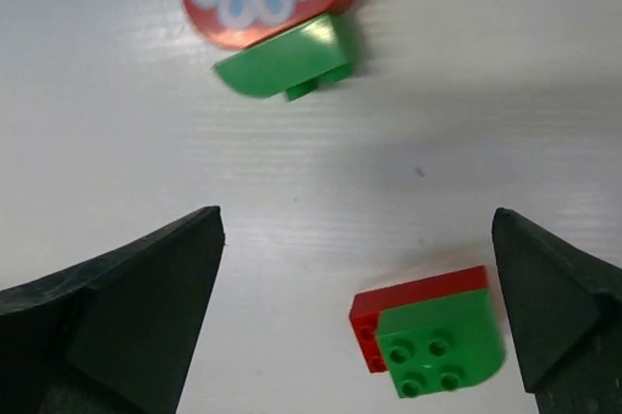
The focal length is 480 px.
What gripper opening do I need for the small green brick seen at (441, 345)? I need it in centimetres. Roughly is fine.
5
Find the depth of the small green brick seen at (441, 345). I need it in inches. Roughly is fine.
7
